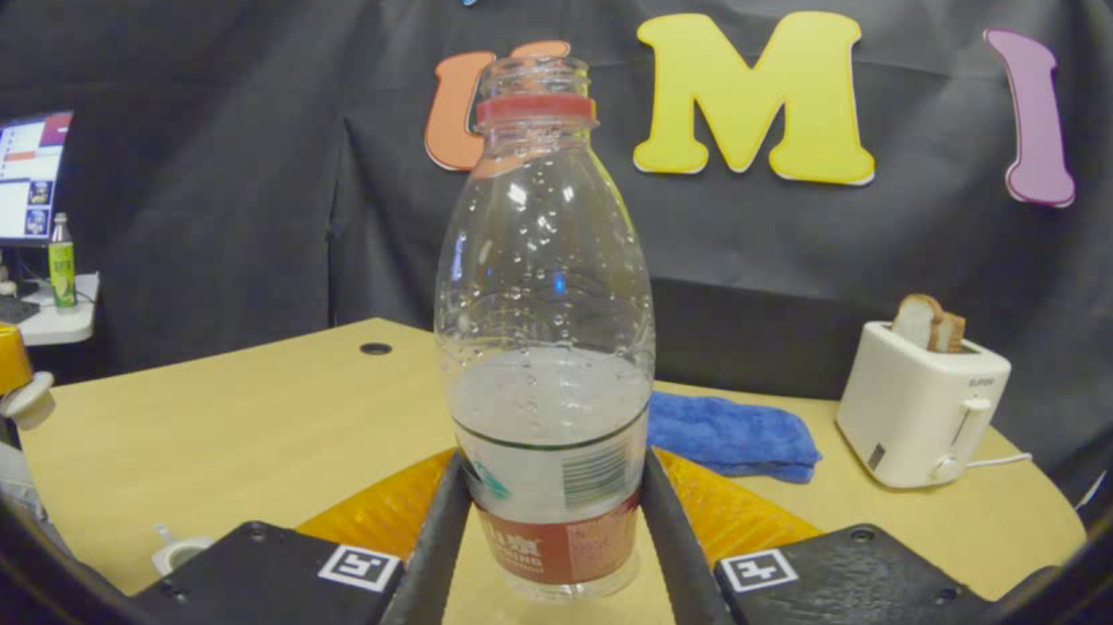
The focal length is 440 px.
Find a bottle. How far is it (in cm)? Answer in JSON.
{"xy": [543, 310], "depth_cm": 10.5}
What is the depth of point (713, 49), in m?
0.550
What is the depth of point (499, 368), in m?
0.108
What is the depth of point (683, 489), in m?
0.118
